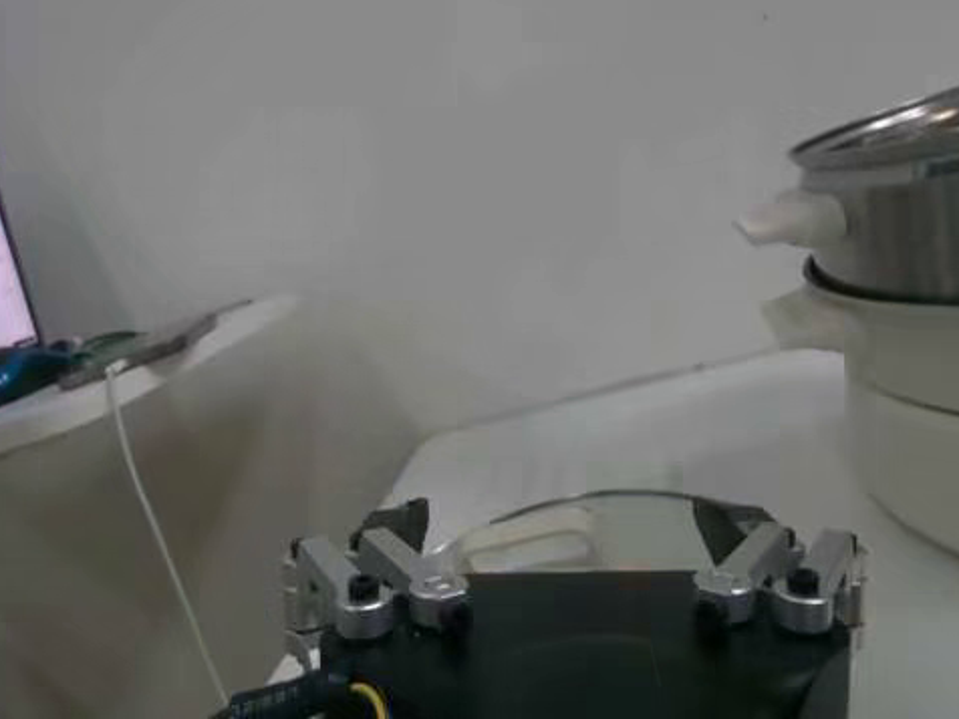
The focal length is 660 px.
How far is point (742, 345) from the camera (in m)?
0.709
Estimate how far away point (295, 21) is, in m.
0.666
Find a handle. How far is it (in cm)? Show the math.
Position in the image: (800, 220)
Edges: (746, 216), (845, 220)
Size in the image = √((845 - 746)² + (220 - 216)²) = 99 px
Actual size ≈ 5.1 cm
Depth = focal length × actual size / size in the image = 660 × 5.1 / 99 = 34.0 cm
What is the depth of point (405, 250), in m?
0.722
